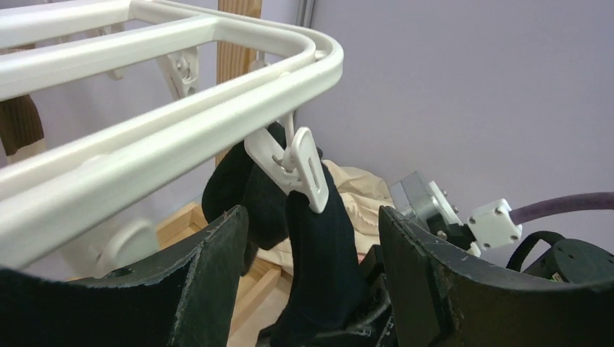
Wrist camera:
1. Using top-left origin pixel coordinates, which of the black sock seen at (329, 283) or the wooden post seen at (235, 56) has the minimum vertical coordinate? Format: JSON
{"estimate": "the wooden post"}
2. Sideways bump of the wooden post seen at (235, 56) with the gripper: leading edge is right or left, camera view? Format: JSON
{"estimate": "left"}
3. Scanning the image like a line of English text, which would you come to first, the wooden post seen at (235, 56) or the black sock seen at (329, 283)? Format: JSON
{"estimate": "the wooden post"}
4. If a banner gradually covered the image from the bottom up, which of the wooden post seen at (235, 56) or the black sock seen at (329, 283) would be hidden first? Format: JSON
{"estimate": "the black sock"}
